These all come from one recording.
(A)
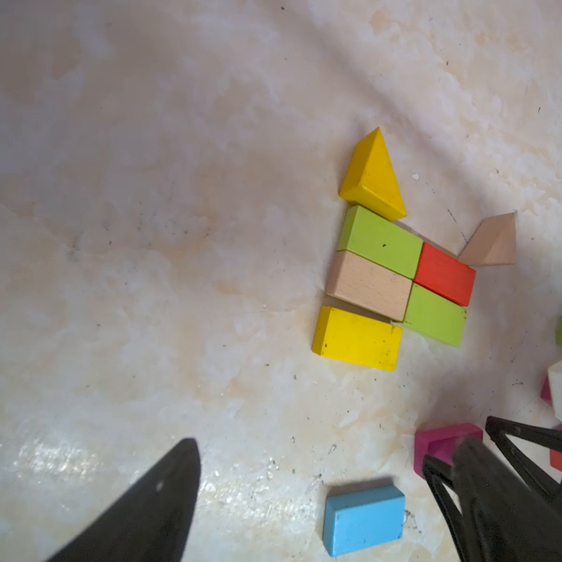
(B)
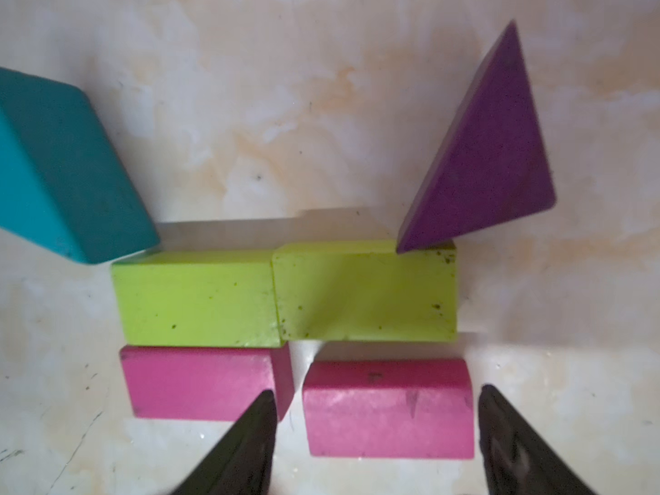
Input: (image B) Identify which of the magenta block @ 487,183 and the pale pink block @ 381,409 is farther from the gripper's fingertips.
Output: the magenta block
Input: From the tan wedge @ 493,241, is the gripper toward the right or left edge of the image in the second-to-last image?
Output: left
